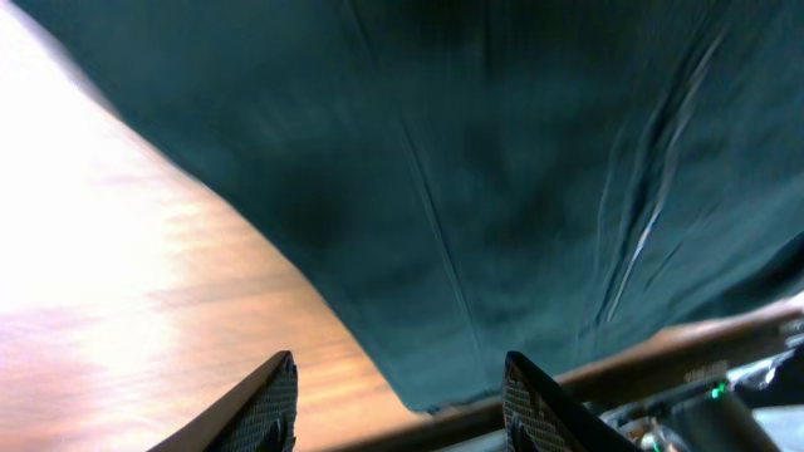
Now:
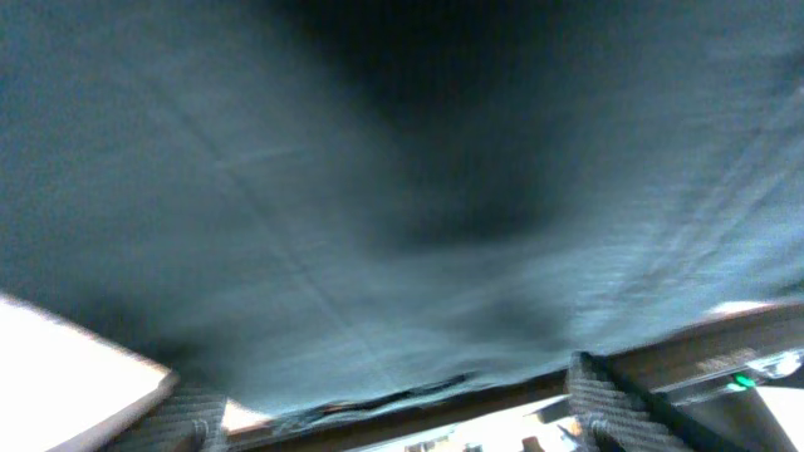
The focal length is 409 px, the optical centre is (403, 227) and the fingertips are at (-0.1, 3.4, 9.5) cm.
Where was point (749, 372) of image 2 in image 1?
[727, 381]
